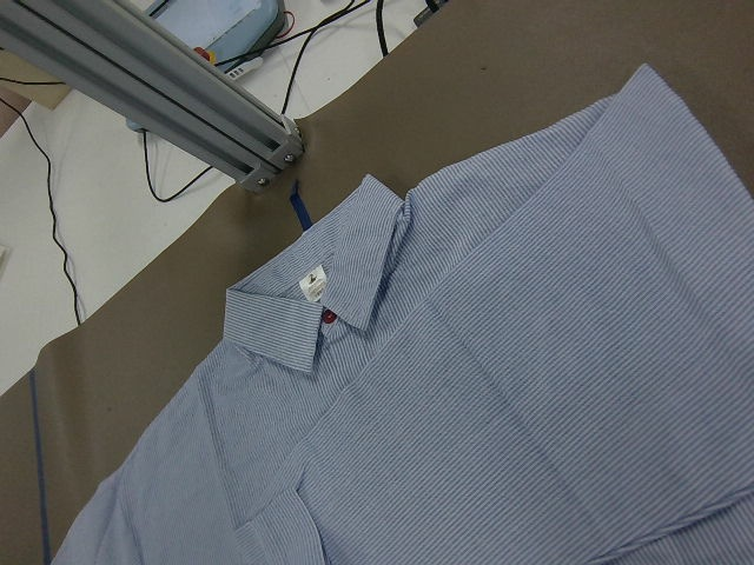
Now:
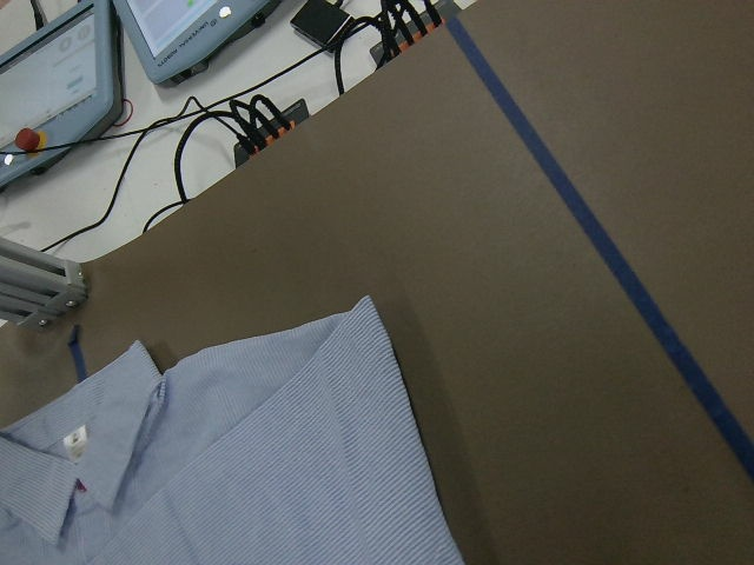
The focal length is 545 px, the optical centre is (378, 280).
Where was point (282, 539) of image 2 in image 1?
[576, 322]
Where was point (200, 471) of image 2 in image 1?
[465, 275]
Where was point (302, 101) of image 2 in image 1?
out of view
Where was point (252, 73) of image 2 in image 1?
out of view
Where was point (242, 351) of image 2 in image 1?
[493, 157]
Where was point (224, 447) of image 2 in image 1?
[489, 249]
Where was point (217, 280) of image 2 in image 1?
[447, 104]
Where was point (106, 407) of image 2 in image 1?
[346, 240]
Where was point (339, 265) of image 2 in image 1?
[595, 54]
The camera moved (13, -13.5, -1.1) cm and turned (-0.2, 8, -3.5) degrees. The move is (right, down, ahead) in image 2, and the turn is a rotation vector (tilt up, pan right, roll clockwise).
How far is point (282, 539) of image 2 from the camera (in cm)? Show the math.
Same point in image 1: (576, 322)
Lens distortion: small
Without the rotation = (576, 322) rotated by (0.2, -8, 3.5) degrees = (491, 328)
Shift in y = 328 − 539 = -211 px
Pixels from centre = 328 − 280 = 48 px
Depth = (focal length × move down − pixels from centre × move ahead) / shift = (545 × (-13.5) − 48 × (-1.1)) / (-211) = (-7357.5 − (-52.8)) / (-211) = -7304.7 / (-211) = 34.6 cm
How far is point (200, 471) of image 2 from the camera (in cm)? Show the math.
Same point in image 1: (465, 275)
Lens distortion: small
Without the rotation = (465, 275) rotated by (0.2, -8, 3.5) degrees = (388, 276)
Shift in y = 276 − 471 = -195 px
Pixels from centre = 276 − 280 = -4 px
Depth = (focal length × move down − pixels from centre × move ahead) / shift = (545 × (-13.5) − (-4) × (-1.1)) / (-195) = (-7357.5 − 4.4) / (-195) = -7361.9 / (-195) = 37.8 cm
